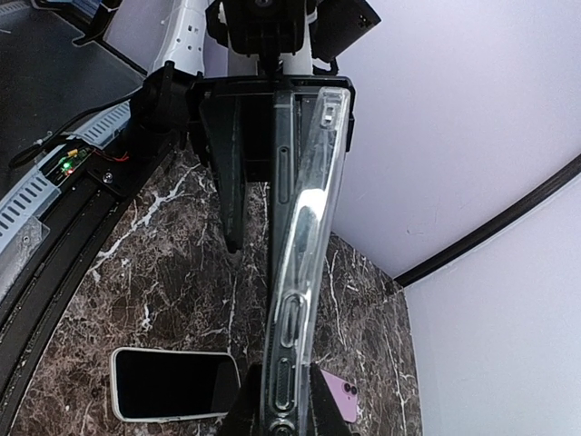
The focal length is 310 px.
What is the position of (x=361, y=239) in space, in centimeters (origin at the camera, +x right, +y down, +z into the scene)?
(20.9, 5.4, 79.9)

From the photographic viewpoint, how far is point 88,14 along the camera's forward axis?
1.559ft

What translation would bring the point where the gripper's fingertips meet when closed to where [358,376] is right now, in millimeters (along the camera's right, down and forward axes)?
(135, 228, 400)

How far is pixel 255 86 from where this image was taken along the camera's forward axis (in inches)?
6.27

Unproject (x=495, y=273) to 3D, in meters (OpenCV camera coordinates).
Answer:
(0.537, 0.139, 0.649)

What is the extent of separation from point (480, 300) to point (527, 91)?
503 millimetres

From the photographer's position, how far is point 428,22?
1.452 feet

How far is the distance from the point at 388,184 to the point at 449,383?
0.495 m

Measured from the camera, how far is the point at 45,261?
25.7 centimetres

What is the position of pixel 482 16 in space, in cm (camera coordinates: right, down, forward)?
(37.2, -37.5, 40.9)

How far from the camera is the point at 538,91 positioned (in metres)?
0.477

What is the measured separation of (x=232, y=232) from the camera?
133 millimetres

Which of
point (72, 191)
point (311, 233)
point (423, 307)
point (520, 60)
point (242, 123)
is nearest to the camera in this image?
point (311, 233)

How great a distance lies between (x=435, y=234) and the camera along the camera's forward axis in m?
0.772

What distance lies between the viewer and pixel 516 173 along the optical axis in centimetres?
62.1

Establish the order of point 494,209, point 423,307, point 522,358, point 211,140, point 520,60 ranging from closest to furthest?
1. point 211,140
2. point 520,60
3. point 522,358
4. point 494,209
5. point 423,307

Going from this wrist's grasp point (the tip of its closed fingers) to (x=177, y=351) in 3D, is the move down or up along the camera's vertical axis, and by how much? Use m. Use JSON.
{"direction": "down", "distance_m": 0.091}

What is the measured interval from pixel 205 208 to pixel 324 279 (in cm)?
26.6

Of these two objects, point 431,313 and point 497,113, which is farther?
point 431,313

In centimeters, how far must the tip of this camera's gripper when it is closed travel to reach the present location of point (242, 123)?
13.1

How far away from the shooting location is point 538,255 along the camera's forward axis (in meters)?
0.569

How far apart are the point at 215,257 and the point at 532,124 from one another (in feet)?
2.390

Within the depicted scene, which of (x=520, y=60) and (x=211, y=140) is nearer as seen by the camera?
(x=211, y=140)

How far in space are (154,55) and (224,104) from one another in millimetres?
531

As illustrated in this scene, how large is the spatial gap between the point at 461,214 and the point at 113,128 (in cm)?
79.8

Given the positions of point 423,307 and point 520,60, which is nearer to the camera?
point 520,60

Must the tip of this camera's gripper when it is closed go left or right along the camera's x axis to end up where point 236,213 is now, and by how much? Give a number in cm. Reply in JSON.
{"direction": "left", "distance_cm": 2.0}
